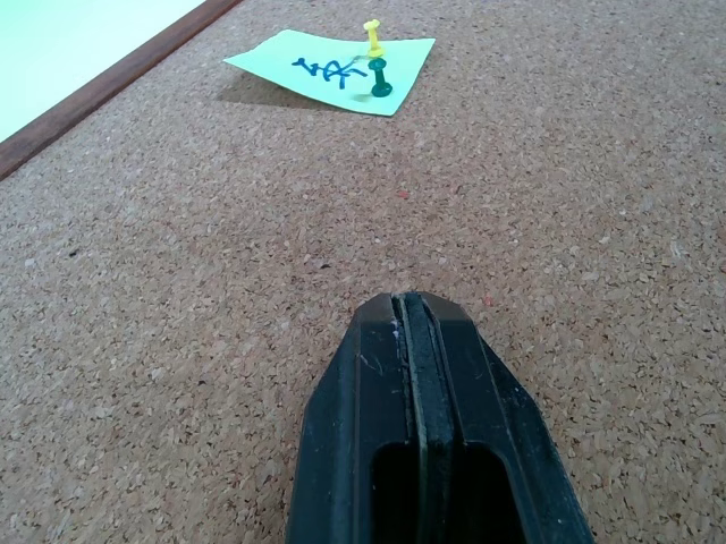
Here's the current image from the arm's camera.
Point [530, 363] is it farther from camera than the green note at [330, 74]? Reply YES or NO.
NO
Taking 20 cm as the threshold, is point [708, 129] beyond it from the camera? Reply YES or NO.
NO
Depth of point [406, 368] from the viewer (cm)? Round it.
7
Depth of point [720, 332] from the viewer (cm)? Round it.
10
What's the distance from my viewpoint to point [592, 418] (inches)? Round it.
4
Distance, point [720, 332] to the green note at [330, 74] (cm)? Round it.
16
